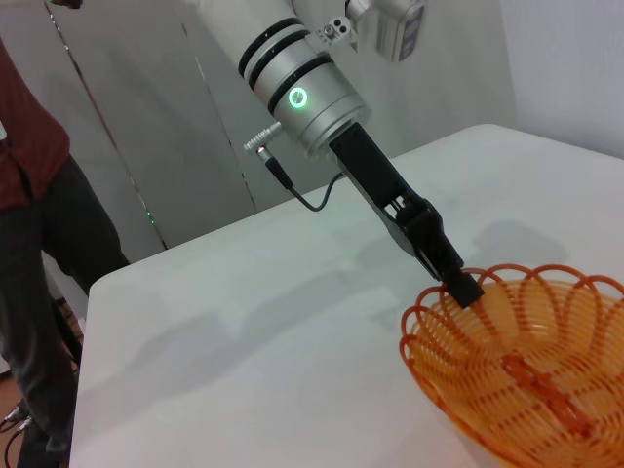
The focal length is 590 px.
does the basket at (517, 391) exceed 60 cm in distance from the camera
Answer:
nope
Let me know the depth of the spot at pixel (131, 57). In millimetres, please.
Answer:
1871 mm
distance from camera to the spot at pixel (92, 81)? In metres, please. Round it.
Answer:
1.89 m
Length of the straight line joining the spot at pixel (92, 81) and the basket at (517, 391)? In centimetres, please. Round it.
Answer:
183 cm
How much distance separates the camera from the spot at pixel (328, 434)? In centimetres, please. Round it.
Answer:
41 cm
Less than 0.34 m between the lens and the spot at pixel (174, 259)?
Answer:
nope
